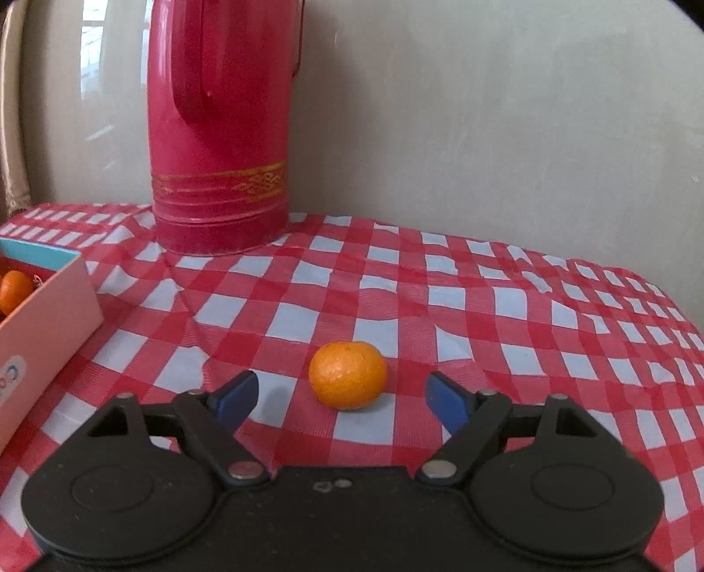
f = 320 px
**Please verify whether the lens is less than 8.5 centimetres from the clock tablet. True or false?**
Clock tablet not found

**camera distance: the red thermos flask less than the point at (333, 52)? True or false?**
True

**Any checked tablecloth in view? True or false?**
True

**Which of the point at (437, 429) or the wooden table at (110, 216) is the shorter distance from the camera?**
Wooden table not visible

